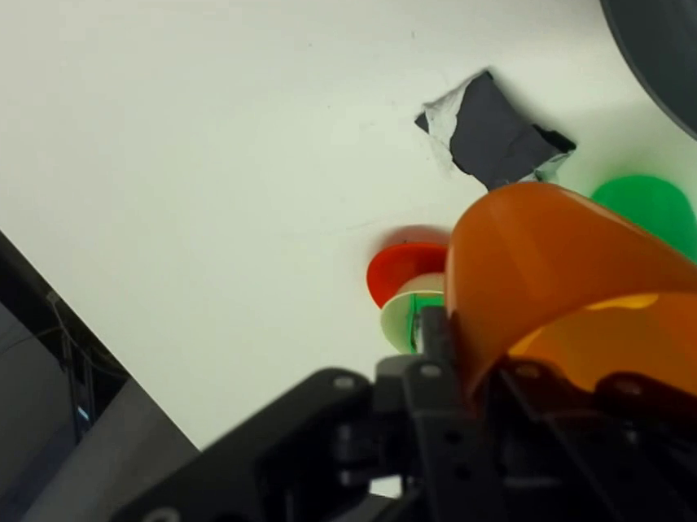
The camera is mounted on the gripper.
The depth of the orange cup @ (568,259) is 13 centimeters.
Point (666,103) is at a depth of 23 centimeters.
Of point (118,477) and point (189,493), the lower depth value goes to point (189,493).
From the viewpoint of this photo, point (577,412) is 11 centimeters away.
The range from the camera to point (234,293) is 55 centimeters.
By my estimate, point (529,450) is 11 centimeters from the camera.
Along the camera's viewing axis, point (373,145) is 36 centimeters out.
